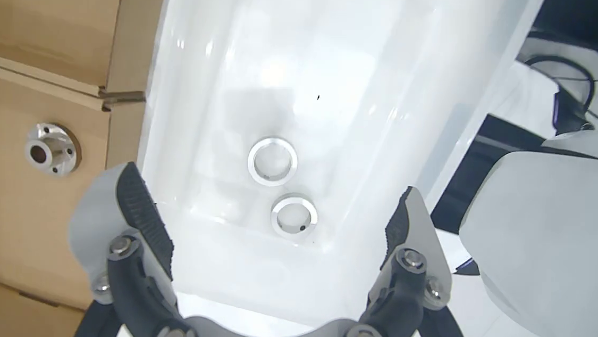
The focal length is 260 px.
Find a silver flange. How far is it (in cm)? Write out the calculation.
Pixel: (50, 150)
Opposite edges: (45, 172), (60, 126)
Size in pixels = √((60 − 45)² + (172 − 126)²) = 48 px
Real size ≈ 4.8 cm
Depth = focal length × real size / size in pixels = 260 × 4.8 / 48 = 26.0 cm
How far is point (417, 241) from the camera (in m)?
0.088
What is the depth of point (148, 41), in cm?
21.1
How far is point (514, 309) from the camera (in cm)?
25.0
